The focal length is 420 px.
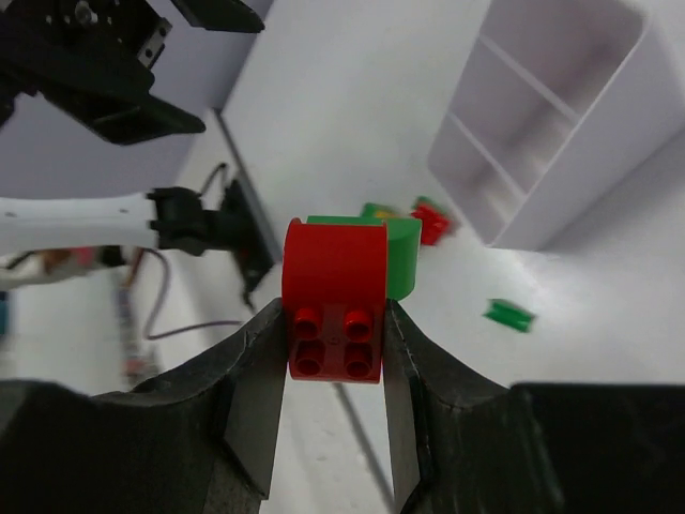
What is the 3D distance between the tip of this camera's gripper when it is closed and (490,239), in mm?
192

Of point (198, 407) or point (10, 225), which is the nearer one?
point (198, 407)

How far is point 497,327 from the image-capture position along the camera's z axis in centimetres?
35.9

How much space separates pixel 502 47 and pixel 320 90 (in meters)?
0.343

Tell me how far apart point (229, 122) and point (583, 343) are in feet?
2.280

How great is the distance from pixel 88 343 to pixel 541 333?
6.213 feet

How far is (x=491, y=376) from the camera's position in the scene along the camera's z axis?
361 millimetres

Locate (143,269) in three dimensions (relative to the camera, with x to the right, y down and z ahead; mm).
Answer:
(-551, 39, 1112)

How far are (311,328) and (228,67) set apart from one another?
0.757 m

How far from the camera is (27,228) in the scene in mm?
496

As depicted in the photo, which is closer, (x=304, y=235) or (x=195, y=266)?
(x=304, y=235)

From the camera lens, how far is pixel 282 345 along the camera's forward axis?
12.6 centimetres

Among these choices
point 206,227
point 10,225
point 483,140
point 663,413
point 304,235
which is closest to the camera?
point 663,413

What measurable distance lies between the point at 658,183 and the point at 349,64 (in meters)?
0.377

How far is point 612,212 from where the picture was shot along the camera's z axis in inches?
11.73

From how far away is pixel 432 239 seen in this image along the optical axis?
1.322ft

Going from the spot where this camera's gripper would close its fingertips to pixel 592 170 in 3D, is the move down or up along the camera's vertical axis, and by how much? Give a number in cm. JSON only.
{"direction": "up", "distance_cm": 7.1}

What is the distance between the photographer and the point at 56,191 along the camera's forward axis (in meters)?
0.807

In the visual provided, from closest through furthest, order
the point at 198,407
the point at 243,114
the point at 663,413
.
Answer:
the point at 663,413 → the point at 198,407 → the point at 243,114

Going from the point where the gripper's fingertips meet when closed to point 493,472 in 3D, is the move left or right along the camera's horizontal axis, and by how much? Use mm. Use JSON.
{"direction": "right", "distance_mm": 19}

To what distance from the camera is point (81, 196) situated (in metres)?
0.837

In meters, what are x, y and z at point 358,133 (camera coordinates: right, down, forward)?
(0.008, -0.147, 0.508)

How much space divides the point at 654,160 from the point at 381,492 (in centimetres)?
39.6

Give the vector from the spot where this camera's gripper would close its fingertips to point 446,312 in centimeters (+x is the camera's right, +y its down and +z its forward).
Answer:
(9.6, 3.6, 25.0)

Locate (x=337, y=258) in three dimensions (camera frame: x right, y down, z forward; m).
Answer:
(-0.004, 0.001, 0.128)

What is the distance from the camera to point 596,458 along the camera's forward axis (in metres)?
0.030

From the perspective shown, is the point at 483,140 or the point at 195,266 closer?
the point at 483,140
